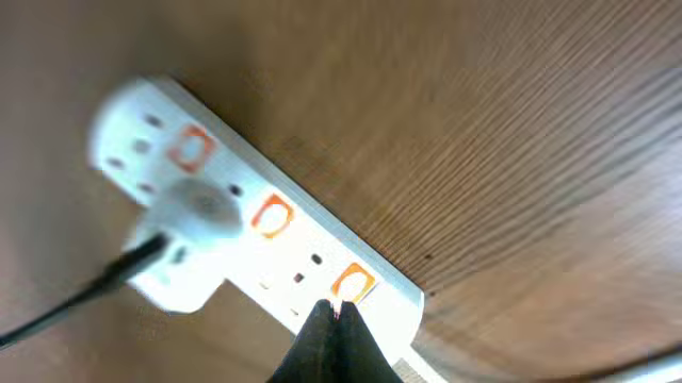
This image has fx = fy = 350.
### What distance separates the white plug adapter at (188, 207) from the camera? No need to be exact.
The camera is 6 in from the white plug adapter at (188, 207).

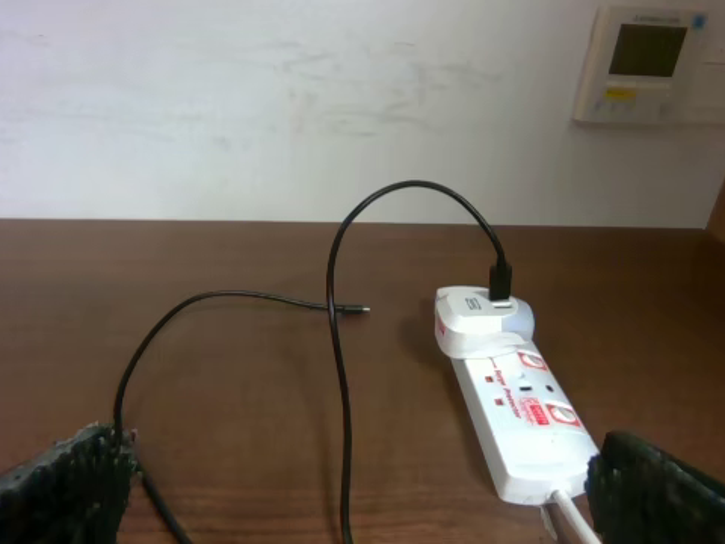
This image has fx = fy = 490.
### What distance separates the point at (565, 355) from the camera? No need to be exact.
The camera is 16 in from the point at (565, 355).

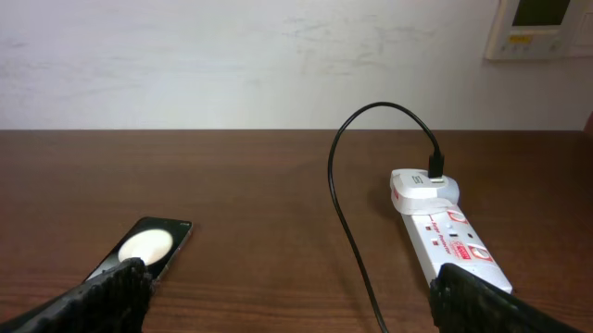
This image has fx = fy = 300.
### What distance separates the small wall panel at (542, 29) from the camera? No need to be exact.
The camera is 20 in from the small wall panel at (542, 29).

